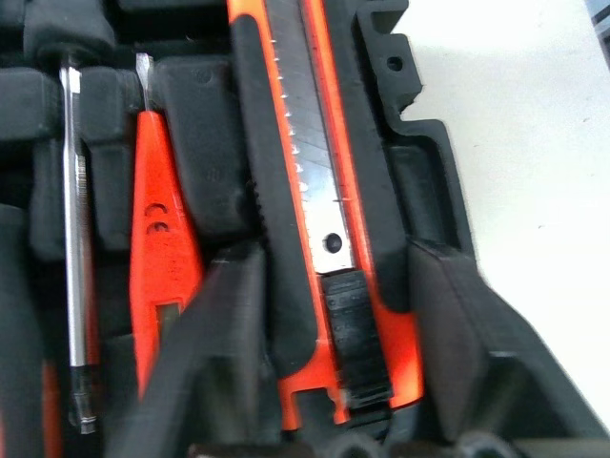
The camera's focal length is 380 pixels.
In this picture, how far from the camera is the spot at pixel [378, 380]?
Approx. 94 millimetres
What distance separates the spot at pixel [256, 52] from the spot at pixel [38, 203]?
Approx. 66 millimetres
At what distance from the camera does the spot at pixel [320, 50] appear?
Approx. 100 millimetres
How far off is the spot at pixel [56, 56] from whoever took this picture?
Approx. 98 millimetres
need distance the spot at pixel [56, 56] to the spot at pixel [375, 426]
Approx. 126 millimetres
